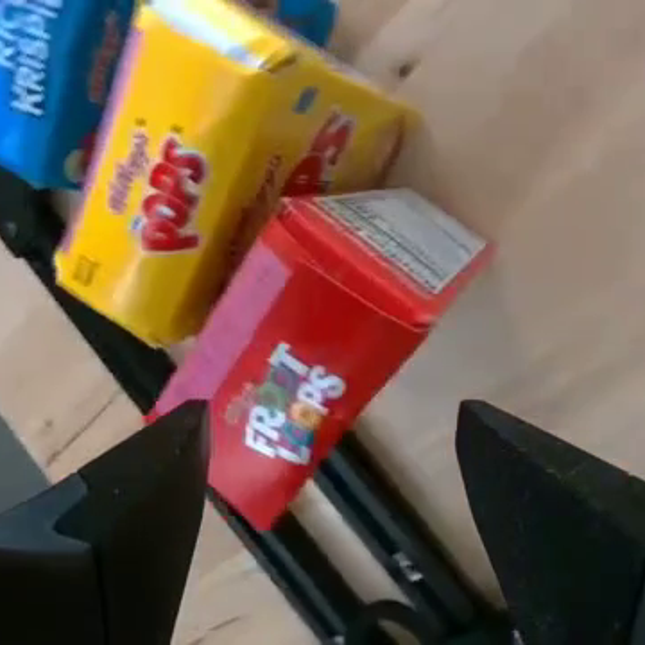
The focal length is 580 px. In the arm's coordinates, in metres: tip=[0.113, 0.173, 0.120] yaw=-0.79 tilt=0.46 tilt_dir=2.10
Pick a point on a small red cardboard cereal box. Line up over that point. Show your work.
Small red cardboard cereal box: at (310, 368)
Where the gripper would land: (369, 403)
Gap right in the image ≈ -0.013 m
Gap up in the image ≈ 0.007 m
Image right, in the arm's axes = (cos(yaw), sin(yaw)) = (cos(-0.79), sin(-0.79)) = (0.704, -0.710)
Image up, in the arm's axes = (-sin(yaw), cos(yaw)) = (0.710, 0.704)
Move = gap right · image right + gap up · image up = -0.013 · (0.704, -0.710) + 0.007 · (0.710, 0.704) = (-0.004, 0.014) m
New position = tip + move = (0.113, 0.173) + (-0.004, 0.014) = (0.109, 0.187) m
Length of the move = √((-0.004)² + 0.014²) = 0.015 m
Already lined up (within 0.02 m)? 0.015 < 0.02, so yes
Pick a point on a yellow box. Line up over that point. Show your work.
Yellow box: at (181, 180)
Where the gripper would land: (369, 403)
Gap right in the image ≈ -0.041 m
Gap up in the image ≈ 0.046 m
Image right, in the arm's axes = (cos(yaw), sin(yaw)) = (cos(-0.79), sin(-0.79)) = (0.704, -0.710)
Image up, in the arm's axes = (-sin(yaw), cos(yaw)) = (0.710, 0.704)
Move = gap right · image right + gap up · image up = -0.041 · (0.704, -0.710) + 0.046 · (0.710, 0.704) = (0.004, 0.061) m
New position = tip + move = (0.113, 0.173) + (0.004, 0.061) = (0.117, 0.234) m
Length of the move = √(0.004² + 0.061²) = 0.061 m
Already lined up (within 0.02 m)? 0.061 ≥ 0.02, so no
